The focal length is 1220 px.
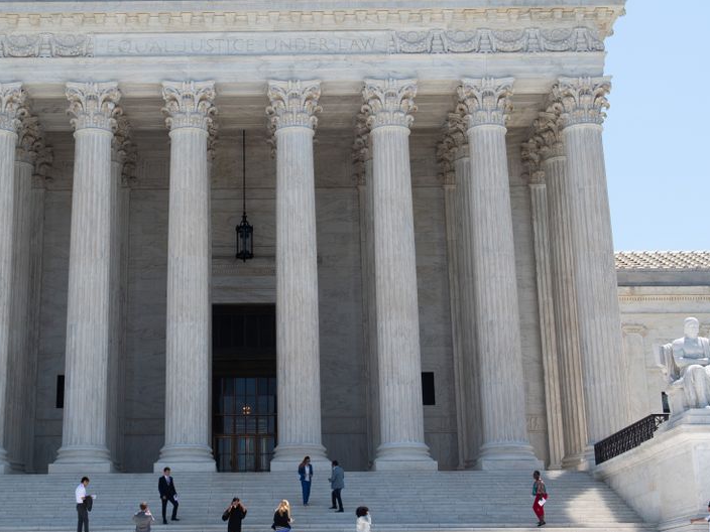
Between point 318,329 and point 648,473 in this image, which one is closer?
point 648,473

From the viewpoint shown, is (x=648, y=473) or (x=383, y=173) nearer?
(x=648, y=473)

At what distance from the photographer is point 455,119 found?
38.2 meters

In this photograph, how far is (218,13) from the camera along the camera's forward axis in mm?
35818

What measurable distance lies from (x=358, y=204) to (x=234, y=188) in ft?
14.6

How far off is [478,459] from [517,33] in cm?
1257

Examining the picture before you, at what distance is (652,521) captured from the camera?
95.1 feet

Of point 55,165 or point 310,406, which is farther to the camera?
point 55,165

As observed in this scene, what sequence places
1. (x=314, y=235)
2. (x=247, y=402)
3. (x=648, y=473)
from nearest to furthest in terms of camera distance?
1. (x=648, y=473)
2. (x=314, y=235)
3. (x=247, y=402)

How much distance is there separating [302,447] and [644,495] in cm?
899

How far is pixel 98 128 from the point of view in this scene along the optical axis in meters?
35.4

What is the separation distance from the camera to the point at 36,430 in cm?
3934

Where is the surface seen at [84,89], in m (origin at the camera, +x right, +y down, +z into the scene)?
(-7.97, -5.22, 35.30)

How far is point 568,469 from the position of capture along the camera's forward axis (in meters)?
36.9

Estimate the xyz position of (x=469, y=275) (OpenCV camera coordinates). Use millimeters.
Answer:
(3599, 294, 39178)

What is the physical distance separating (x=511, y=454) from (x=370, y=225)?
371 inches

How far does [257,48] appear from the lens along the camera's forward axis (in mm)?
36059

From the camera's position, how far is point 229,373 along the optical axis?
41.7 meters

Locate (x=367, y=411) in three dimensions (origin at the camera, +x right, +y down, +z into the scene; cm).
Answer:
(39, 474, 4016)

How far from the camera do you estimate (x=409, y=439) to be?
111ft

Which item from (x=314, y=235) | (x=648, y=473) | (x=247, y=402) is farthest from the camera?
(x=247, y=402)

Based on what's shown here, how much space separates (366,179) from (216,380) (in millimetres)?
8755

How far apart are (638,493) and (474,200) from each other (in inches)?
394
